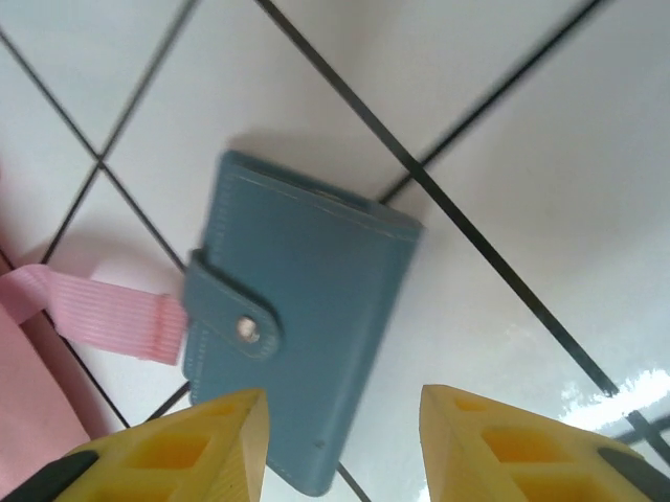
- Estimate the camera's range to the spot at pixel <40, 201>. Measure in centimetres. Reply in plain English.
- Measured from the camera, the spot at pixel <40, 201> is 20.6 centimetres away.
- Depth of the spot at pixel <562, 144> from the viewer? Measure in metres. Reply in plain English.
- The estimated depth of the spot at pixel <562, 144> from the camera is 0.110 metres.
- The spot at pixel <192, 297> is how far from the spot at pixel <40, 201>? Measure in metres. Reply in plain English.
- The distance separating the spot at pixel <40, 201> and the spot at pixel <192, 297> is roughly 0.114 metres.
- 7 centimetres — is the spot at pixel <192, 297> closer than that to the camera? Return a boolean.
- False
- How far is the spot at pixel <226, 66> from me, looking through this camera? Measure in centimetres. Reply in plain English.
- From where the picture was taken, the spot at pixel <226, 66> is about 14.6 centimetres away.
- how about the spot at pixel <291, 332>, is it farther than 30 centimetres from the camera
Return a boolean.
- False
